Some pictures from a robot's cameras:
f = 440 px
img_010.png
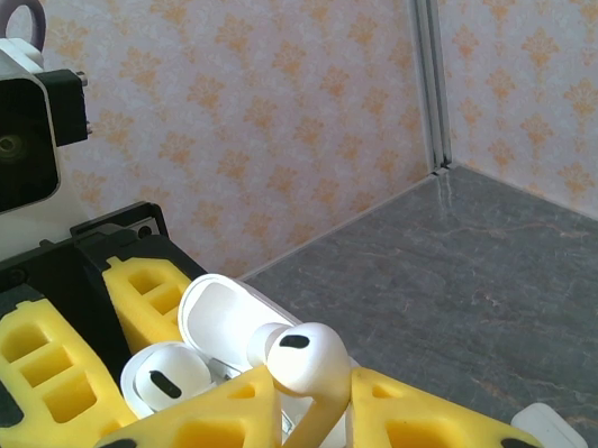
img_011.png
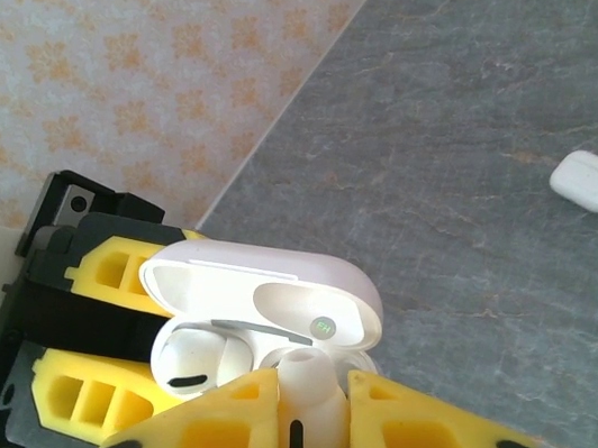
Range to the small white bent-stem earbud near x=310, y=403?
80 millimeters
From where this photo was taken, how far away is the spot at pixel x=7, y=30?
543 millimeters
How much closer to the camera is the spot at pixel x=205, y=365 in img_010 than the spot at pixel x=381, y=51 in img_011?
523 millimeters
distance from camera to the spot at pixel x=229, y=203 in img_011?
700 millimeters
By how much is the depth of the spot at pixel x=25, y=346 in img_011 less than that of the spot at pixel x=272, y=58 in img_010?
554 millimeters
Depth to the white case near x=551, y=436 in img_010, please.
373 millimeters
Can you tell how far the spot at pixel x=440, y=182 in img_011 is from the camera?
481 millimeters
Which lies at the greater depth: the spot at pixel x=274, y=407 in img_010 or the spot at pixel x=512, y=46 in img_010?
the spot at pixel x=512, y=46 in img_010
